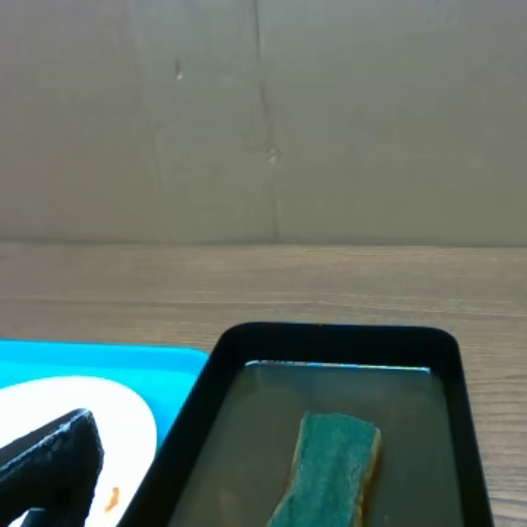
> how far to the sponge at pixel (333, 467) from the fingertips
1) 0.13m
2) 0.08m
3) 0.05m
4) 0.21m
4
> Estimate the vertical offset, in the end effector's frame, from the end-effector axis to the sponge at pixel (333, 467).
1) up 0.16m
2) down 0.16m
2
